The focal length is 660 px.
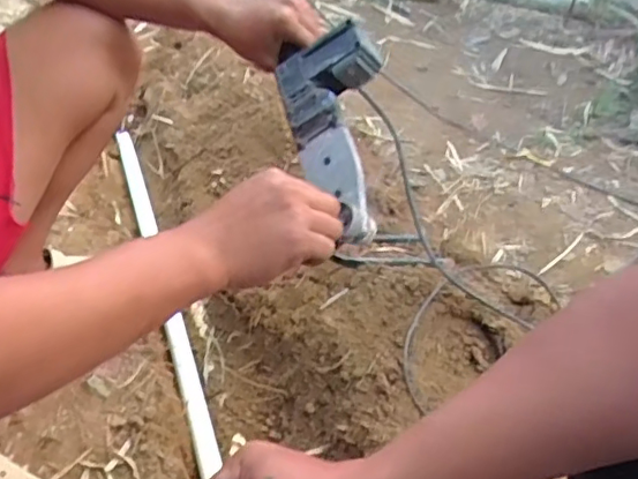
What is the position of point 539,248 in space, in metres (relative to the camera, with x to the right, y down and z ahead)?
(0.389, 0.016, 1.168)

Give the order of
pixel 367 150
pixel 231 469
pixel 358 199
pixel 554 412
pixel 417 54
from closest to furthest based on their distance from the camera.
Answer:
pixel 554 412, pixel 231 469, pixel 358 199, pixel 367 150, pixel 417 54

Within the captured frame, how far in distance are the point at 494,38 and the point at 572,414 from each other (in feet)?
5.454

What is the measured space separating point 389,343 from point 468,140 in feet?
2.200

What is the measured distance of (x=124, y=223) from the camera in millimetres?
1281

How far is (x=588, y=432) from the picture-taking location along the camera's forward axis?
1.231 feet

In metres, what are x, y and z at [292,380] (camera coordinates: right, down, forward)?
(-0.038, 0.203, 0.960)

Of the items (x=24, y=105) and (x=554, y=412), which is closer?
(x=554, y=412)

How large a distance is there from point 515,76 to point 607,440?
1.428 metres

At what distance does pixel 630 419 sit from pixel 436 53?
1.569 meters

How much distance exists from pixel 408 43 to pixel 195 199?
2.922ft

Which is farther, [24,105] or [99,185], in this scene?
[99,185]

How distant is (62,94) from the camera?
0.836 meters

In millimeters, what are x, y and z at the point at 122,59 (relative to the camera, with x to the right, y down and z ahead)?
(-257, -235, 854)

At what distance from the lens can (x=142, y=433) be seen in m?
0.878

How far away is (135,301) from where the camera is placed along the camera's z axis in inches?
17.61

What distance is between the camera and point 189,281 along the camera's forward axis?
1.548 ft

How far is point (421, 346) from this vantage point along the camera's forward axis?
916mm

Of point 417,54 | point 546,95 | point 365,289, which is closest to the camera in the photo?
point 365,289

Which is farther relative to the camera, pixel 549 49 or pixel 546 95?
pixel 549 49

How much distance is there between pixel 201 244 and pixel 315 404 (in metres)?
0.507

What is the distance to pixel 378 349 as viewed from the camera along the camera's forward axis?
91.5 centimetres

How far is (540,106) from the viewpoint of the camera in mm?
1549
